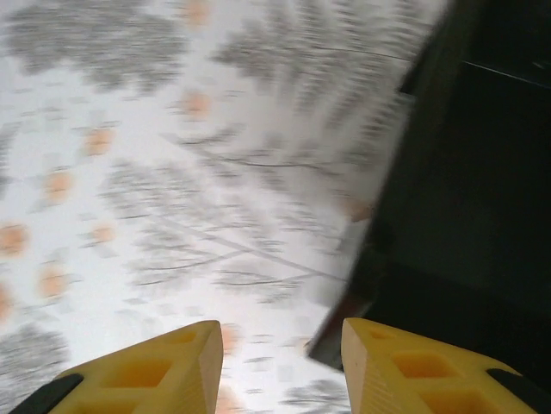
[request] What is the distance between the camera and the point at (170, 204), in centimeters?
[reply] 19.1cm.
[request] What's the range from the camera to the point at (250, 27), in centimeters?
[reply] 19.7cm.
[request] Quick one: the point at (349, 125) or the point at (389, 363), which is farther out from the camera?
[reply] The point at (349, 125).
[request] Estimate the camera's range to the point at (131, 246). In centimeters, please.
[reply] 19.1cm.
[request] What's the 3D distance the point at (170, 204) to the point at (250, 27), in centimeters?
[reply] 11.4cm.
